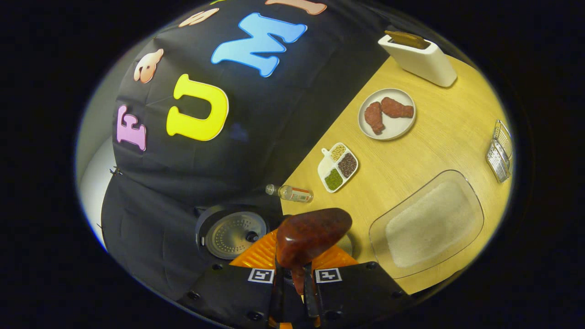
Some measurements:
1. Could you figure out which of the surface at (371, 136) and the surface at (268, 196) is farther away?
The surface at (268, 196).
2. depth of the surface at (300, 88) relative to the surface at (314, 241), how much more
453 mm.
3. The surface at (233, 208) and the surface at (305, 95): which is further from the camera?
The surface at (305, 95).
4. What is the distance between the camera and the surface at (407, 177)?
281 mm.
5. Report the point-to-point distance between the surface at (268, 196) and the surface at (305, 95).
676 mm.
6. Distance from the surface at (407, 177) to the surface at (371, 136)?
181 mm.
